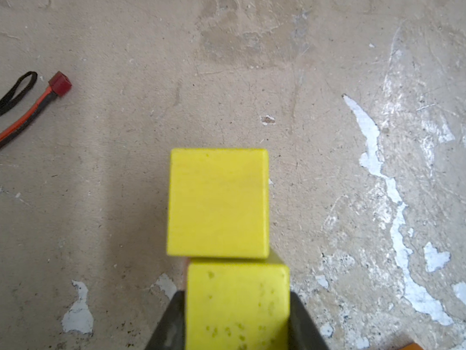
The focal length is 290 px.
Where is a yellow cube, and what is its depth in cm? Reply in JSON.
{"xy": [237, 324], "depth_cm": 7.8}
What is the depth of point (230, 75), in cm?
19.7
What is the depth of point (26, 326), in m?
0.186
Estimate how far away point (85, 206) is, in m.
0.193
